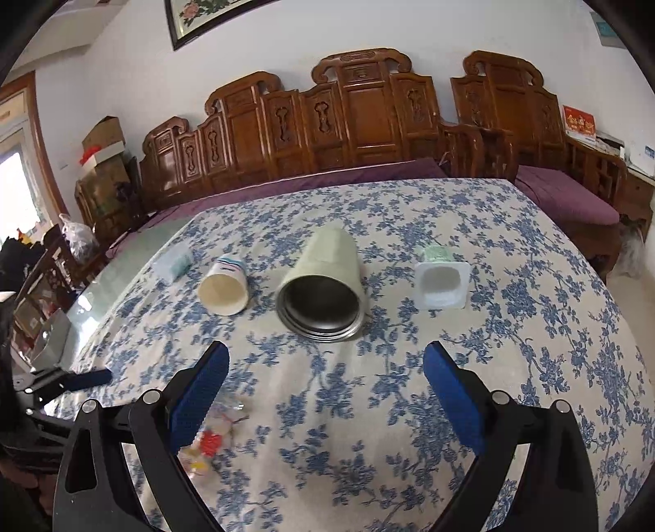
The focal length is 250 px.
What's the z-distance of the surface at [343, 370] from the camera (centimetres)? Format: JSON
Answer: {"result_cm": 24}
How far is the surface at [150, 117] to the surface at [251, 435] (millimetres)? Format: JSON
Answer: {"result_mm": 2145}
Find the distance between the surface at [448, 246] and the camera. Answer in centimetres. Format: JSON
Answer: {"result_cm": 37}
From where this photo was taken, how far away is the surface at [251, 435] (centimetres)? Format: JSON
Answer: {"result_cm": 20}
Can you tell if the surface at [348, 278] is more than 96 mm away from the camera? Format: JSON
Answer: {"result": true}
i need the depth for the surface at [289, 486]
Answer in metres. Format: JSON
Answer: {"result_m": 0.16}
